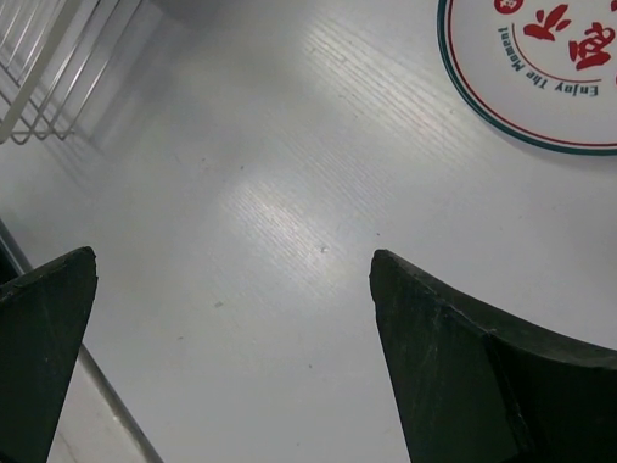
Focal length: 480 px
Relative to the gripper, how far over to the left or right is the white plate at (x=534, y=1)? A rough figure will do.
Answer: 20 cm right
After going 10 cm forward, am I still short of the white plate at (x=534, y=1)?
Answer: yes
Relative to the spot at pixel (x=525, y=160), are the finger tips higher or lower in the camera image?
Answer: lower
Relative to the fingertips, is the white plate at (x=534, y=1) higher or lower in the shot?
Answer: higher
